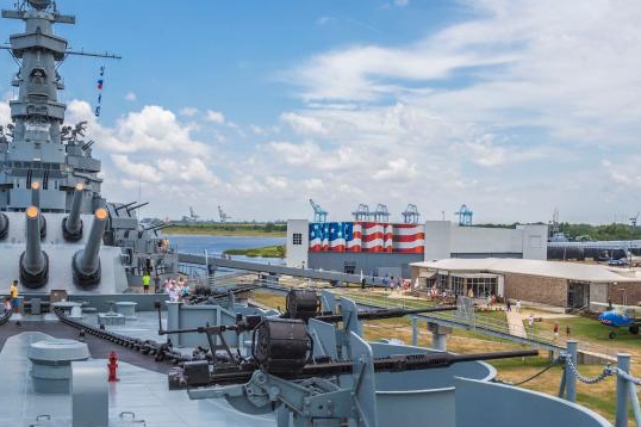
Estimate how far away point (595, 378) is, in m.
4.820
